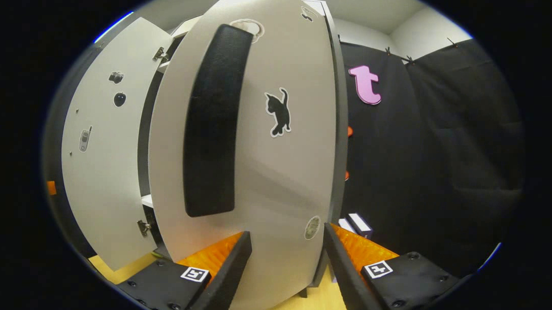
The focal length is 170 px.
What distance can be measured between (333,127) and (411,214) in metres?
0.968

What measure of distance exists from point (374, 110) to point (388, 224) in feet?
2.542

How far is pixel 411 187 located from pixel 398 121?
0.461 metres

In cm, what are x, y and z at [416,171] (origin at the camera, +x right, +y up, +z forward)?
(83.7, -10.0, 69.7)

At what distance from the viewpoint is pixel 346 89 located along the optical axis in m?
0.290

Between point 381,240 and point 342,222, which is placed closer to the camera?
point 342,222

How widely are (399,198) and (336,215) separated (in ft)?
2.467

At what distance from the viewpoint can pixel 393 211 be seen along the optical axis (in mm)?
720

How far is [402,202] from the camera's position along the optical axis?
2.326 feet

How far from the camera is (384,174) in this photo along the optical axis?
2.436 feet

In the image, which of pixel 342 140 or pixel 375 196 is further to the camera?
pixel 375 196

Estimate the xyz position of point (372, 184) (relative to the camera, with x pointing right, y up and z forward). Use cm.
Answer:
(52.5, -18.0, 75.2)

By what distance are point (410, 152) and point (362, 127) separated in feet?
1.188

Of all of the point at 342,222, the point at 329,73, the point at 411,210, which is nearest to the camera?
the point at 329,73

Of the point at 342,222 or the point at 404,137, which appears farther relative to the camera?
the point at 404,137

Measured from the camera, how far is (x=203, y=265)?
73 millimetres

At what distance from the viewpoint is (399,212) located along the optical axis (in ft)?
2.329

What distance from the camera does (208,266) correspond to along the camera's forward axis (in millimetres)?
73

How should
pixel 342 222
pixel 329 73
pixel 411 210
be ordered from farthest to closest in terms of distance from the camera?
pixel 411 210
pixel 342 222
pixel 329 73

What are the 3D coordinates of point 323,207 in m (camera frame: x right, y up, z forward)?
(0.087, -0.110, 0.274)

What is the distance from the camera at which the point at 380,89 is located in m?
0.753

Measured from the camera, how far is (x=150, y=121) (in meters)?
0.384

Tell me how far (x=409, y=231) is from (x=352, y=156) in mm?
736
